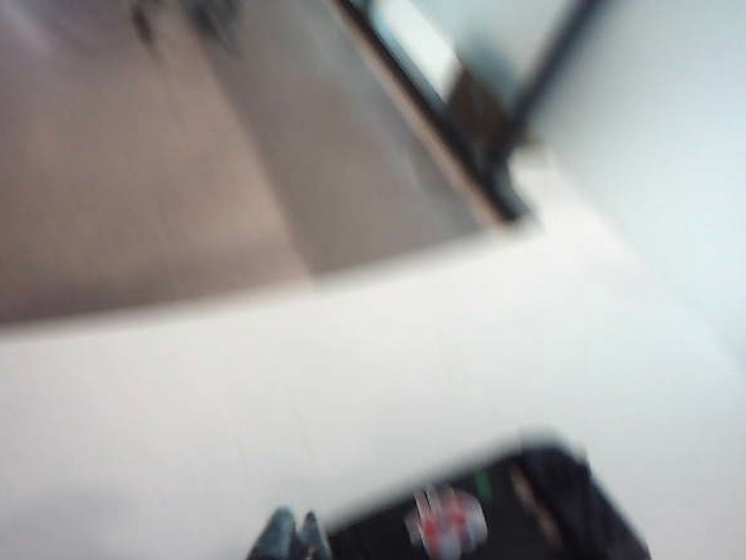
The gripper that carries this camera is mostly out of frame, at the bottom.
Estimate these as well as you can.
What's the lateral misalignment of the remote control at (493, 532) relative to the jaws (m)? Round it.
Around 0.10 m right.
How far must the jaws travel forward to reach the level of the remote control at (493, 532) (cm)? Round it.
18 cm or so.
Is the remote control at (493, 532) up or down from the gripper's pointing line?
It's down in the gripper's frame.
